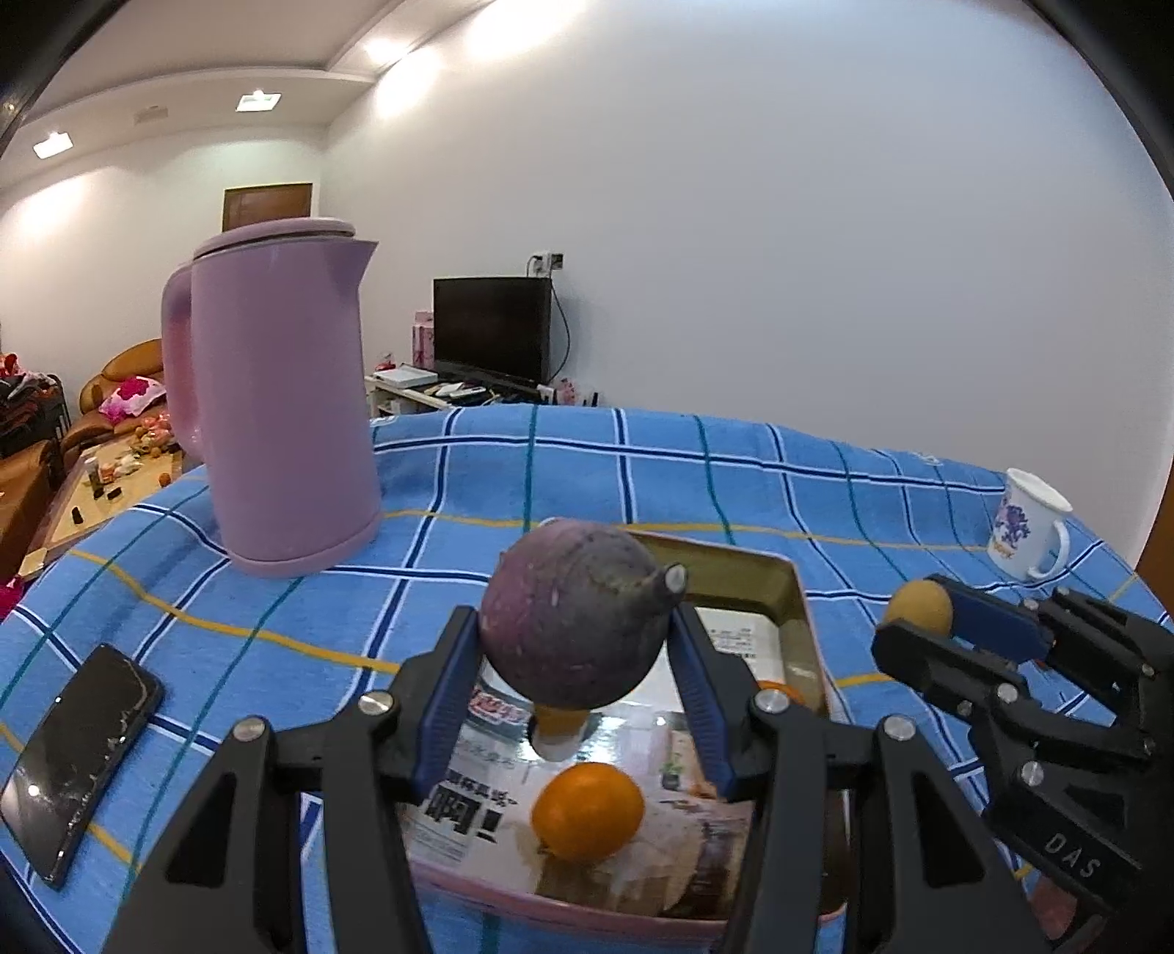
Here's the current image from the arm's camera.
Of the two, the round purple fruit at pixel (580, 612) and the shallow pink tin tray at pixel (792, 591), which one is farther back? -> shallow pink tin tray
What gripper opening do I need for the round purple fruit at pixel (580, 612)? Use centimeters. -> 4.4
